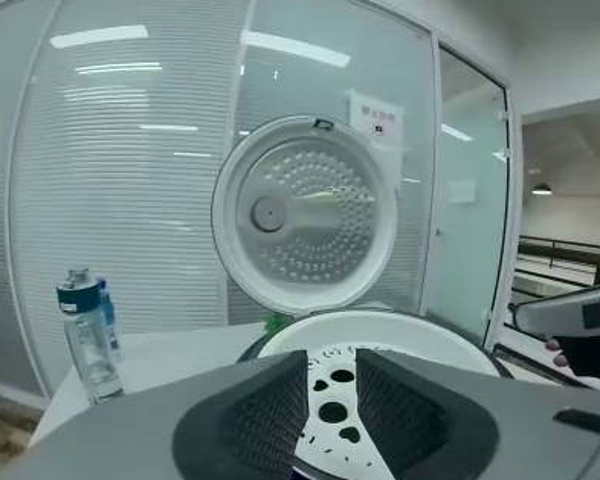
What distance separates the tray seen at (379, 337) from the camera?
About 0.272 m.
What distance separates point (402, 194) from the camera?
About 1.135 m.
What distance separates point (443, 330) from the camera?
About 0.231 m.
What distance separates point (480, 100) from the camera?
About 1.282 m.
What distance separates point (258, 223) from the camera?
About 0.273 m.
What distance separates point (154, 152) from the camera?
About 0.829 m.
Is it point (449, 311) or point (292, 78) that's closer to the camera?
Point (292, 78) sits closer.
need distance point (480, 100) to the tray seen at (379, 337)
It's about 2.013 m.
